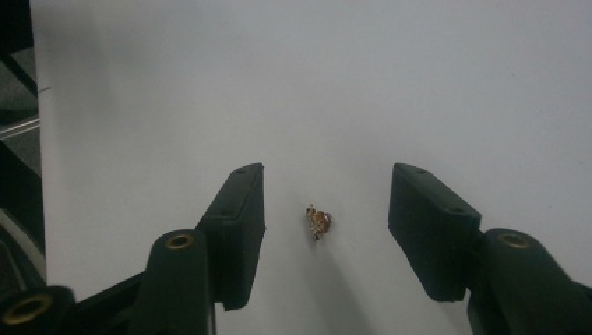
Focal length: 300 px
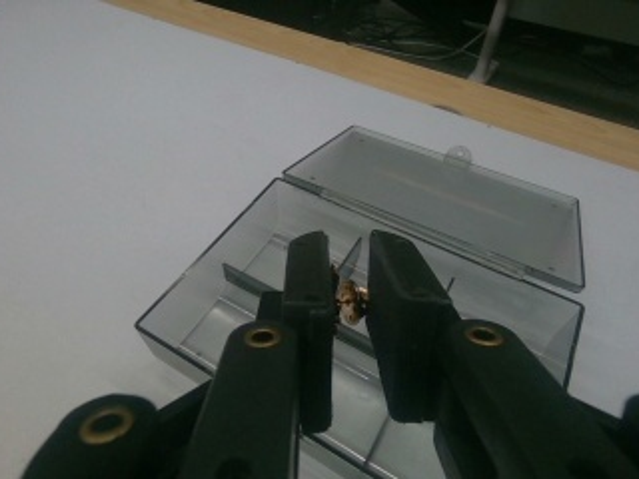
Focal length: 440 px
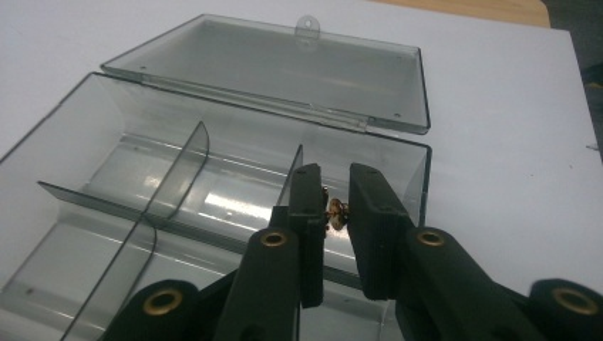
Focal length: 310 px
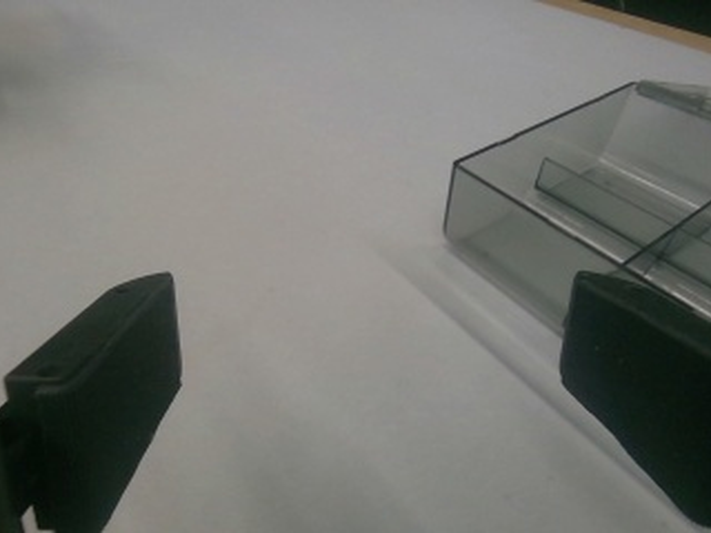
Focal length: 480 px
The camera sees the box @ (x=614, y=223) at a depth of 0.225m.
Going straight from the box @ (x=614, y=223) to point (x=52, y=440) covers 0.231m.
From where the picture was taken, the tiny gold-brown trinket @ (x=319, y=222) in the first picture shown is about 0.151m away.
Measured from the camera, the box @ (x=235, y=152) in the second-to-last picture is 0.188m away.
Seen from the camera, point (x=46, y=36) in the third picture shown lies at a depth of 0.256m.
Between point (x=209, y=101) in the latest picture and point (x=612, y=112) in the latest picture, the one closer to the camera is point (x=612, y=112) in the latest picture.
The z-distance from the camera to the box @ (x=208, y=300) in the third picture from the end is 0.248m.
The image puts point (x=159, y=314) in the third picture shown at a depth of 0.052m.
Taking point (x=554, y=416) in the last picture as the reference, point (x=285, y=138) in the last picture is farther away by 0.118m.
